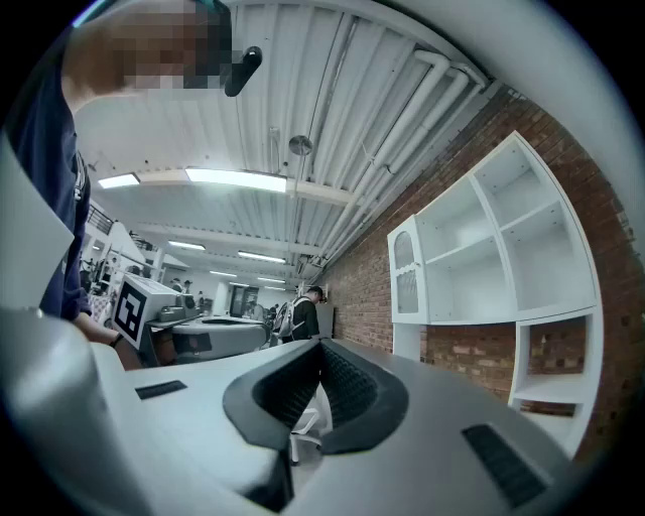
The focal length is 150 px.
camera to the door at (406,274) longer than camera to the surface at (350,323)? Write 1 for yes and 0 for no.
0
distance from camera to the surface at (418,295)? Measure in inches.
Depth: 28.3 in.
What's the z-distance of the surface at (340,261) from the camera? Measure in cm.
Estimated at 319.4 cm.
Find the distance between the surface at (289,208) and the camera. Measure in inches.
96.7 in or so.
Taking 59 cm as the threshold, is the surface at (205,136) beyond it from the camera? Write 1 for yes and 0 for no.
1
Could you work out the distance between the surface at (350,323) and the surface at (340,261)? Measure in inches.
About 53.4 in, straight-line.
